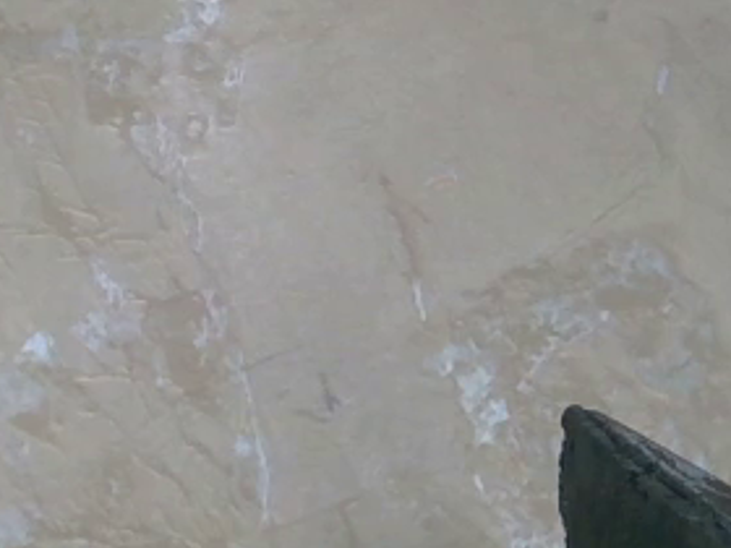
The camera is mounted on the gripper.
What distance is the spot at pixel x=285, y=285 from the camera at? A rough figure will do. approx. 33 centimeters
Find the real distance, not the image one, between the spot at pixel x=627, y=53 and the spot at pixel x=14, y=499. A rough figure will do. approx. 22 centimeters
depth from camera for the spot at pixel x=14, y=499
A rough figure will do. approx. 32 centimeters
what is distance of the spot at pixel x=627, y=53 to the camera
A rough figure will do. approx. 35 centimeters
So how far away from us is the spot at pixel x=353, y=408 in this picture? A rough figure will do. approx. 32 centimeters
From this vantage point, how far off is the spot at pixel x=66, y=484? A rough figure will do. approx. 32 centimeters
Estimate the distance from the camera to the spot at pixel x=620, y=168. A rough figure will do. approx. 34 centimeters
